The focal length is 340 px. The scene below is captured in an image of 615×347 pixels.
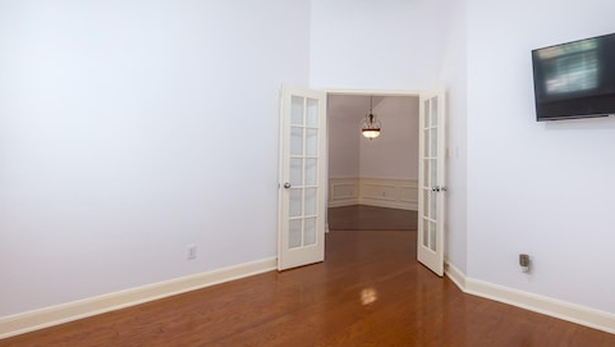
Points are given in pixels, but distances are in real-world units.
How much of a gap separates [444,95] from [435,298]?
6.58 ft

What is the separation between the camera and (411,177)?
8.14m

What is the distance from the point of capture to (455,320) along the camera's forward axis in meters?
2.47

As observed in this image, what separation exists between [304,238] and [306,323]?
1.51 meters

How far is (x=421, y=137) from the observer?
12.6 ft

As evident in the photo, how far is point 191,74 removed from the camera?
10.6ft

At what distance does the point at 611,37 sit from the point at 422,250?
2.66 m

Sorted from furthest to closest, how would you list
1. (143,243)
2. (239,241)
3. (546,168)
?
(239,241)
(143,243)
(546,168)

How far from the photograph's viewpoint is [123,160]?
2913 mm

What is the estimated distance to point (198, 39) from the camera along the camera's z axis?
3.28 m

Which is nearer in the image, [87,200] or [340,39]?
[87,200]

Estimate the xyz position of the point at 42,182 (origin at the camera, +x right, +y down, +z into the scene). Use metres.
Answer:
(-1.84, 0.06, 2.60)

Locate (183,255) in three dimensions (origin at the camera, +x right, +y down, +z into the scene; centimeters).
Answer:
(-111, 74, 325)

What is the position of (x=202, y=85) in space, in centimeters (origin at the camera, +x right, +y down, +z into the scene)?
(-98, -84, 331)

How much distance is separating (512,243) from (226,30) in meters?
3.34

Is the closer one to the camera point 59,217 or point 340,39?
point 59,217

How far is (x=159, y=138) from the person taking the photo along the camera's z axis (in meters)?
3.08

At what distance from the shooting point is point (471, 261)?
118 inches

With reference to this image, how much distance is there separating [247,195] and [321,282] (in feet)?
3.86

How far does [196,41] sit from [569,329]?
3.88 metres

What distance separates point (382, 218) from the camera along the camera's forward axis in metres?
6.96

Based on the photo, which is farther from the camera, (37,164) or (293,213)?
(293,213)

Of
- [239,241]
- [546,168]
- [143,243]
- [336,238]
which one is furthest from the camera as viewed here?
[336,238]
